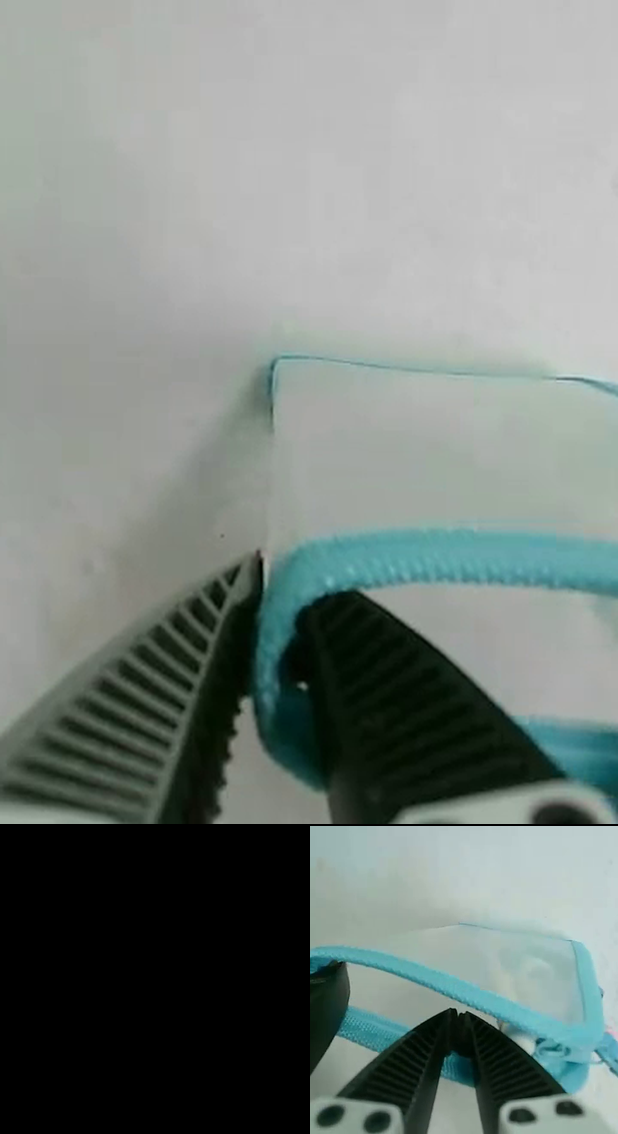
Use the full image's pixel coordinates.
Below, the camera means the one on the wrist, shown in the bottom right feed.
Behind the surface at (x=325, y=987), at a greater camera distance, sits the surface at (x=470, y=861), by six inches.
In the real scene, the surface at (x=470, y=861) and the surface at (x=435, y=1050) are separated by nine inches, point to point.
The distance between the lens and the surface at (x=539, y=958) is ten inches.
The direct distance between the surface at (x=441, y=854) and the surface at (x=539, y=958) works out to six inches.
